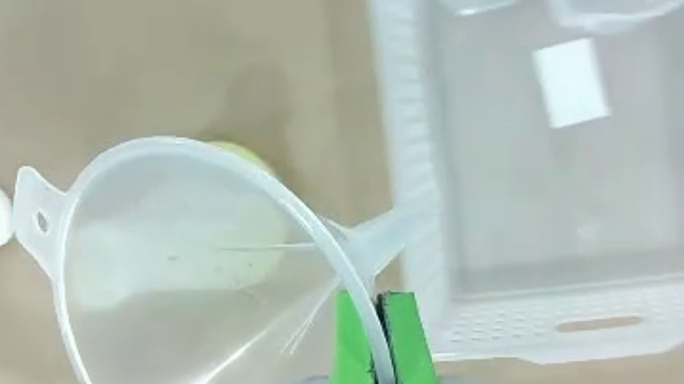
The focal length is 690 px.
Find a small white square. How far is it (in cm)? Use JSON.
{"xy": [570, 75], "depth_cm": 42.2}
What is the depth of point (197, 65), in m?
0.49
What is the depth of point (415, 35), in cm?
42.9
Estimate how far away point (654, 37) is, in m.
0.41
